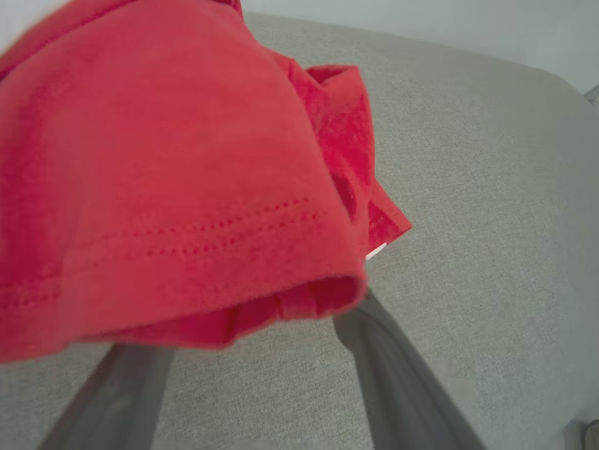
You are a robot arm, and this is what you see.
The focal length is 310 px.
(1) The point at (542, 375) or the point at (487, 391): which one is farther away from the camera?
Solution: the point at (542, 375)
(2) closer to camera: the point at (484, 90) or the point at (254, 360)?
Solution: the point at (254, 360)
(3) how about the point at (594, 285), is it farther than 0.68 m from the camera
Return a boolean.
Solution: false
